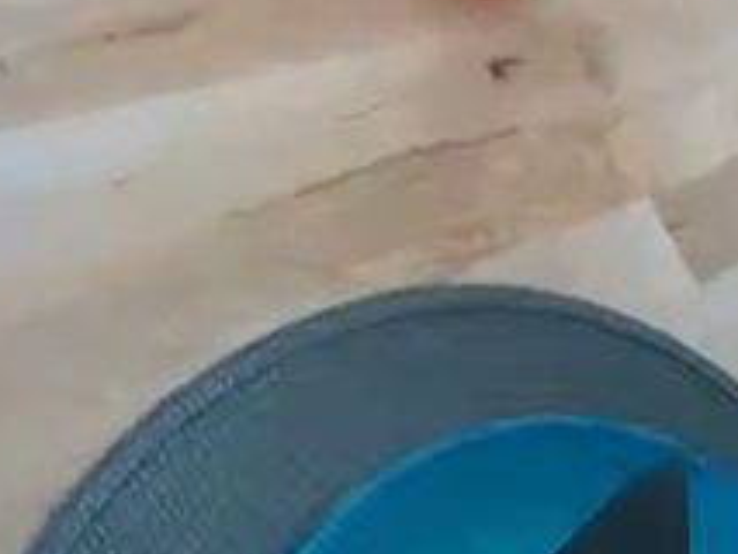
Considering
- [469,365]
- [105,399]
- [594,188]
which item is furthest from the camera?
[594,188]

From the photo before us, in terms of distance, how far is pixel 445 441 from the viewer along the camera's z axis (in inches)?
13.97

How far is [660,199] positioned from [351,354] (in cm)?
17.1

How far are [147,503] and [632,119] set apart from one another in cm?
26.5

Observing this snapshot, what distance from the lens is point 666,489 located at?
93 mm

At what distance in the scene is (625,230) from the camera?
45.2 cm

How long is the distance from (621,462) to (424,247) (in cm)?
10.3

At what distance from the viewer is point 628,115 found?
47.9 cm

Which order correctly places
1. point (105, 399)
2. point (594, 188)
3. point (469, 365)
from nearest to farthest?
point (105, 399) → point (469, 365) → point (594, 188)

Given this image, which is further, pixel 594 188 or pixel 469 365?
pixel 594 188

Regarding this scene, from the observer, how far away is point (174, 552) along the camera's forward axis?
0.323 m

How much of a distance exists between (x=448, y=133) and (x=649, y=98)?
0.114 meters

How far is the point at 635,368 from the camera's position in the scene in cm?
42.4

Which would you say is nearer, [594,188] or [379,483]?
[379,483]

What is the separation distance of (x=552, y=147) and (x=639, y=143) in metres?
0.048

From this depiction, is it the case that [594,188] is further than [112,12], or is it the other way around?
[594,188]

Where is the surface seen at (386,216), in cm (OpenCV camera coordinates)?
(0.8, -2.1, 40.1)

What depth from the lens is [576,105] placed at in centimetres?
46.6

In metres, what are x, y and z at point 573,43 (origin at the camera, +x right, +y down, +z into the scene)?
(0.088, -0.100, 0.479)

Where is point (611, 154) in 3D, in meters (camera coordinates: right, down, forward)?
(0.102, -0.052, 0.465)

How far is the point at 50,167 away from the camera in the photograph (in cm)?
35.5

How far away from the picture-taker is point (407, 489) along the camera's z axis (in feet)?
1.135

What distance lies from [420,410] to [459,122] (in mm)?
120
